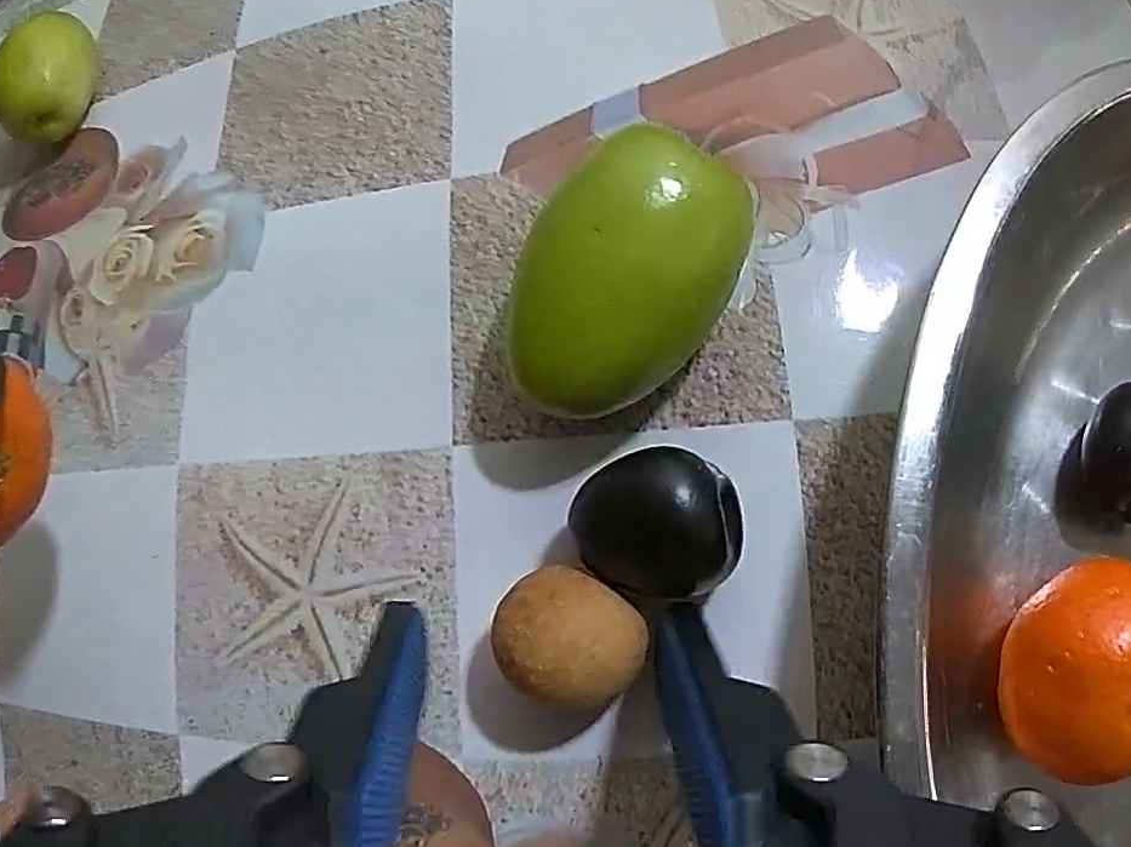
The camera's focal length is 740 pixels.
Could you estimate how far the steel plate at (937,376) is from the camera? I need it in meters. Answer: 0.102
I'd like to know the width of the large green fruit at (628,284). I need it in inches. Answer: 1.4
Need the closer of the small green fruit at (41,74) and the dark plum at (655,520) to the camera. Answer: dark plum
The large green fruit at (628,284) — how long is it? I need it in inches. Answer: 2.1
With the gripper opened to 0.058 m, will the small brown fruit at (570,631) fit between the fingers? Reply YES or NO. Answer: YES
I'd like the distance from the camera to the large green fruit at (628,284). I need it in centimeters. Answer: 11.5
